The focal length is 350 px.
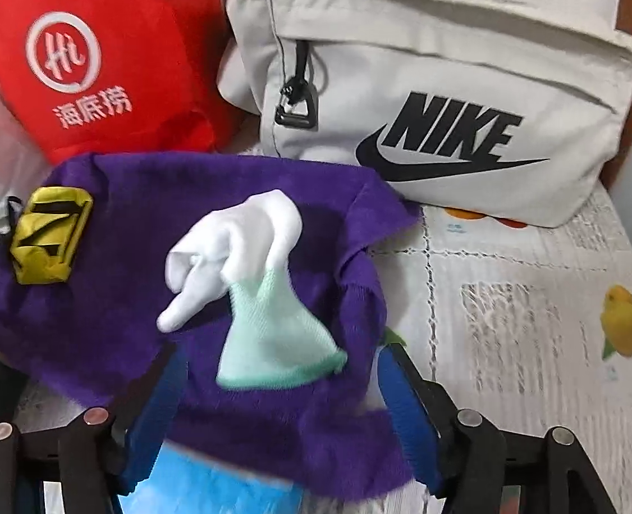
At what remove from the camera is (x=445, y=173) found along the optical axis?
22.8 cm

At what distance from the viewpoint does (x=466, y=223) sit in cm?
25.9

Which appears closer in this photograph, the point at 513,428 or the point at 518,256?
the point at 513,428

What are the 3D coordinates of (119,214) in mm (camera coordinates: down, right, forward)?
(-40, -183, 285)

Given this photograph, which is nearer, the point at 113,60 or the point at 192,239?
the point at 192,239

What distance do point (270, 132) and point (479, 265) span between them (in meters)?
0.19

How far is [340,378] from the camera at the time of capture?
0.532ft

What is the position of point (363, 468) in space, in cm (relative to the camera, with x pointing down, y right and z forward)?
(10.1, 2.5, 14.4)

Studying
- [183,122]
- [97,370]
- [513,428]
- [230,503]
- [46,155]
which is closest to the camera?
[230,503]

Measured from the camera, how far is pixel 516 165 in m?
0.21

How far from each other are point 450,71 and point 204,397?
253 mm

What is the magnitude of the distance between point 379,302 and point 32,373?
0.23 metres

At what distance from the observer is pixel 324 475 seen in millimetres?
137

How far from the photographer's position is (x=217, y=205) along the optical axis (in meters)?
0.28

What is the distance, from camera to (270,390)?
0.18 metres

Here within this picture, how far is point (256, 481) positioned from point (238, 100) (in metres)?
0.28

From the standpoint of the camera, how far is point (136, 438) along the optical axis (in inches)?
2.50
